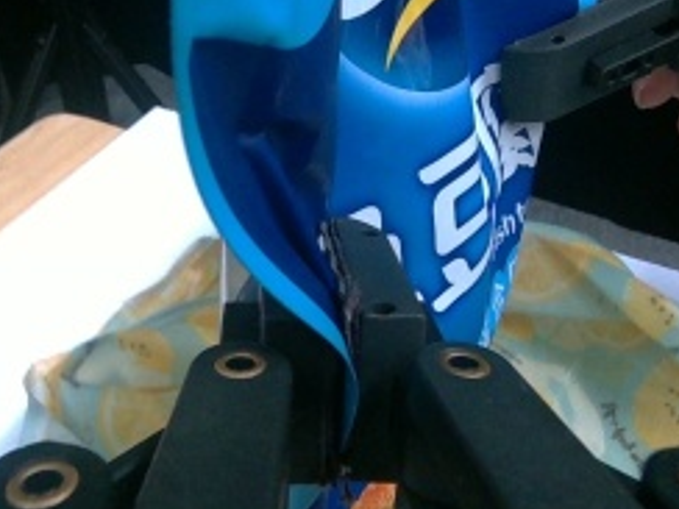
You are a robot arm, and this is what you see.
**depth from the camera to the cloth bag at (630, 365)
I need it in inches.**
The depth is 10.0 inches.

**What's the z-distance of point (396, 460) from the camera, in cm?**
8.4 centimeters or so.

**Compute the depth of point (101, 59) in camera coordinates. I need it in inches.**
I'd estimate 51.5 inches.

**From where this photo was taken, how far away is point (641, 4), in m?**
Roughly 0.152 meters from the viewpoint.

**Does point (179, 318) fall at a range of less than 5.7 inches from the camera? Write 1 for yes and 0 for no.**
0

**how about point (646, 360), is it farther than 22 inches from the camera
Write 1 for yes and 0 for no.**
0

